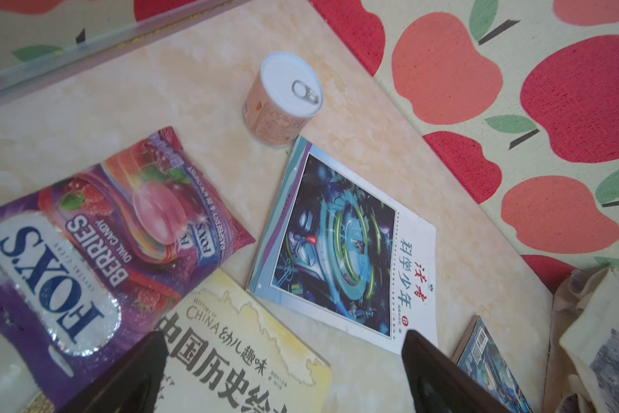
If the white science magazine should be pushed toward the yellow history book, do the fingers go on its right or left side in the camera image?
Answer: right
If the picture were flipped upside down, would the yellow history book be below the white science magazine?
Answer: no
If the photo were rotated 180 degrees, would the white science magazine be to the right or left of the yellow history book?
Answer: left
